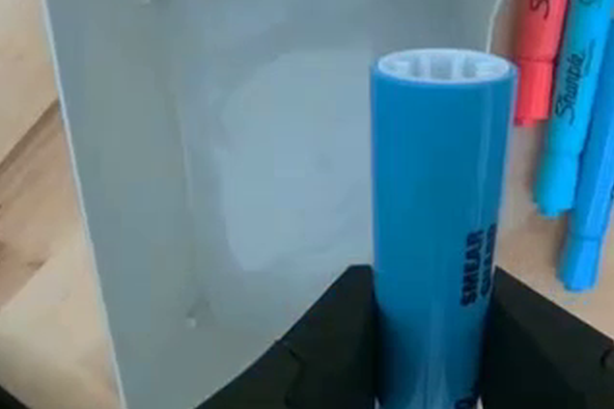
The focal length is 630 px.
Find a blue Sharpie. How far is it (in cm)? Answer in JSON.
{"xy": [441, 89], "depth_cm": 7.3}
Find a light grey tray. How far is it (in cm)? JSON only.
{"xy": [226, 4], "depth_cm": 26.1}
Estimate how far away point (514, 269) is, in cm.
29.9
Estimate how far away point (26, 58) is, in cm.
27.8
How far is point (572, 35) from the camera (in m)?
0.247
